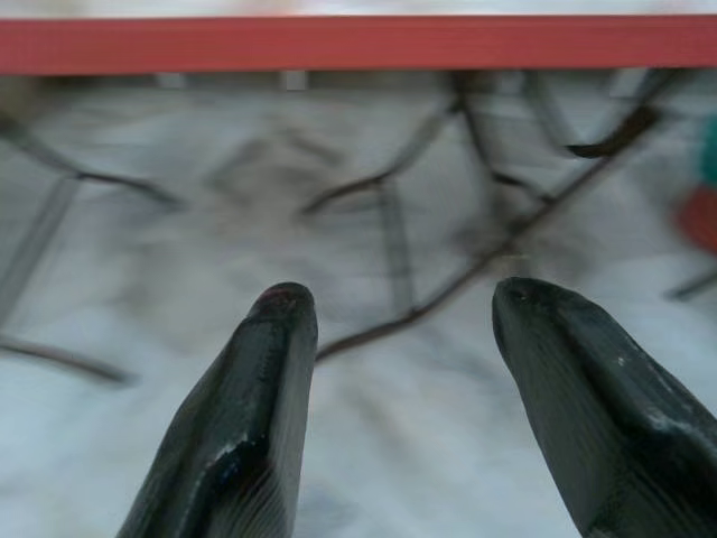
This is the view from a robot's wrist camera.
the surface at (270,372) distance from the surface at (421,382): 77.6 cm
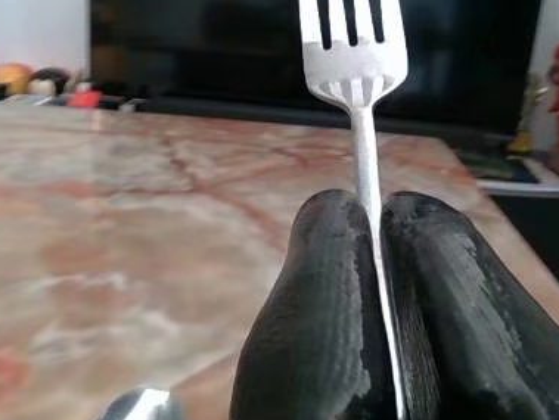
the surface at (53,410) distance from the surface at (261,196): 30.0 cm
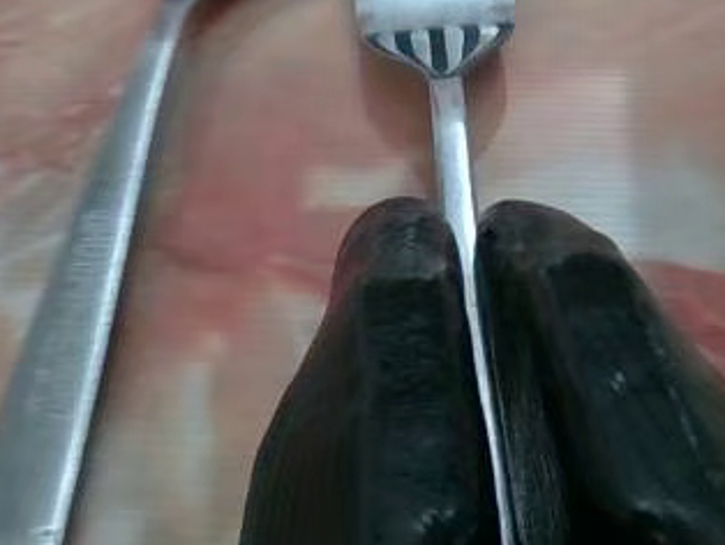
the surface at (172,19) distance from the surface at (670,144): 7.1 cm
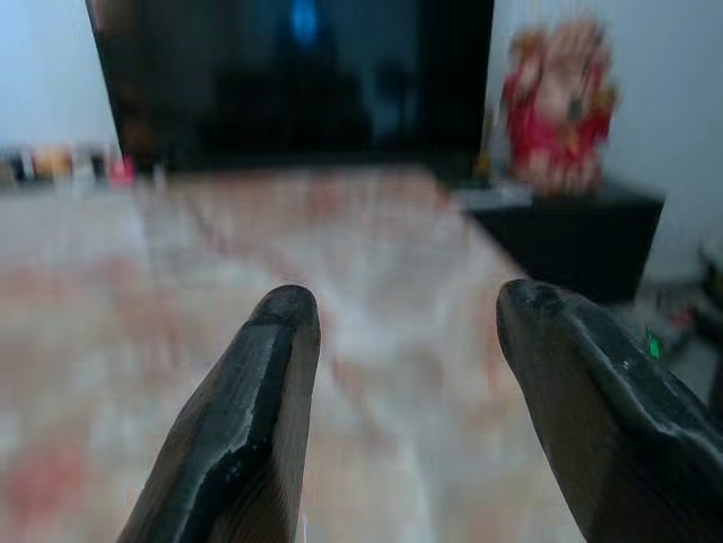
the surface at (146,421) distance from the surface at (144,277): 20.1 cm
